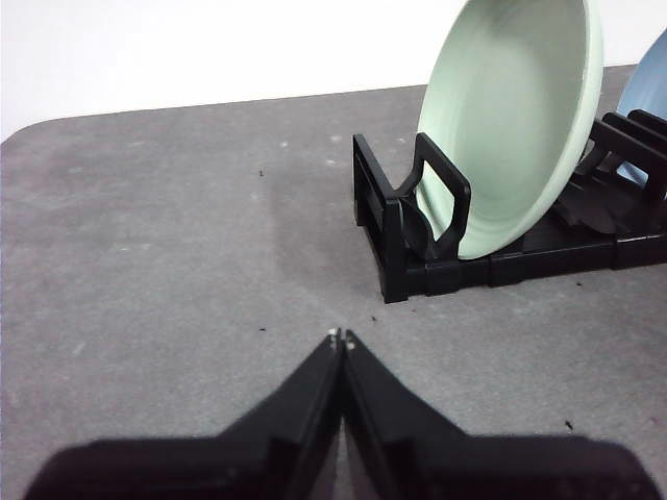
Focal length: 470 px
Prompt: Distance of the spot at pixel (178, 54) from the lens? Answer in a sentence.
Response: The z-distance from the camera to the spot at pixel (178, 54) is 691 millimetres.

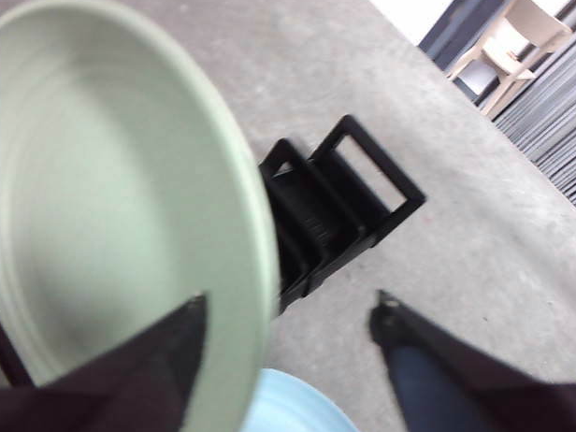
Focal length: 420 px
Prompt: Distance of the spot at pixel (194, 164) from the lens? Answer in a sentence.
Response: The z-distance from the camera to the spot at pixel (194, 164) is 154 millimetres.

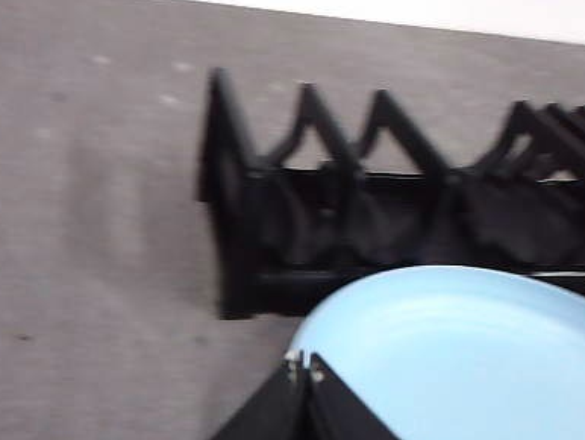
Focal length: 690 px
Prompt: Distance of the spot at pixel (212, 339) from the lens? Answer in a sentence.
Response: The z-distance from the camera to the spot at pixel (212, 339) is 309 millimetres.

